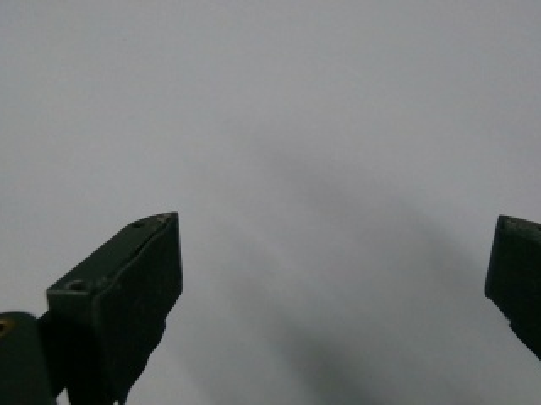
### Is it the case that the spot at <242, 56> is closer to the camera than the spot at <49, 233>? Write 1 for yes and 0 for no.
0

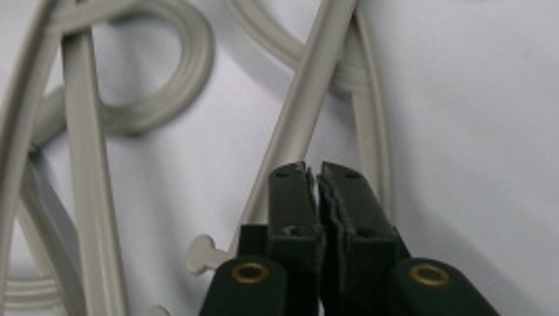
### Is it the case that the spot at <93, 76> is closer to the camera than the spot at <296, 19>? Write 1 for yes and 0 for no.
1

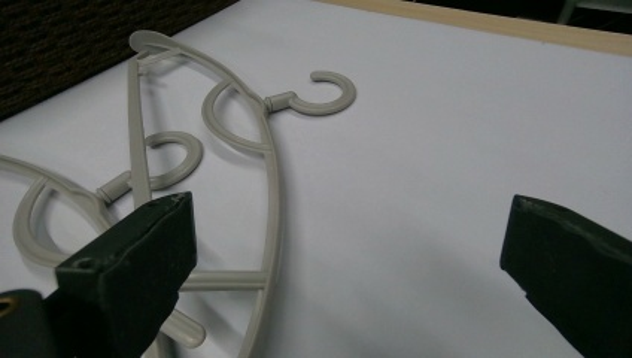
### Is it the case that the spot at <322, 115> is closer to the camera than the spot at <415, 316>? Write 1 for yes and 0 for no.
0

